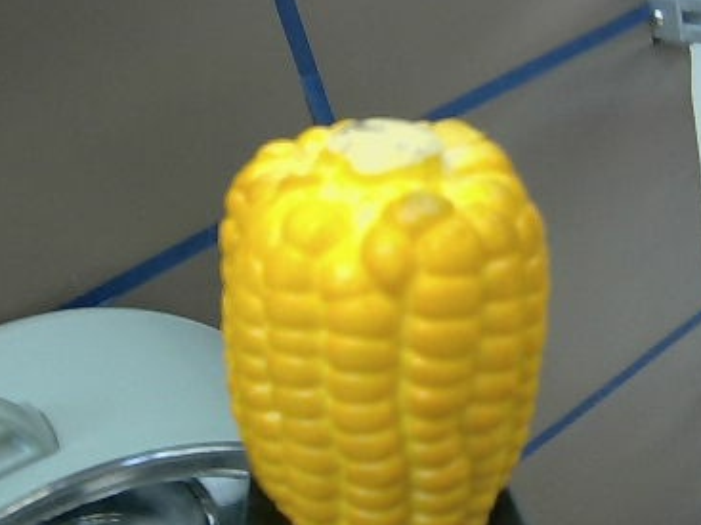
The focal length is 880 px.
From where the picture was taken, point (568, 174) is about 51cm away.
The z-distance from the camera to point (352, 273) is 11cm.
The camera depth at point (541, 81) is 48cm.
The z-distance from the camera to point (264, 298) is 11cm.
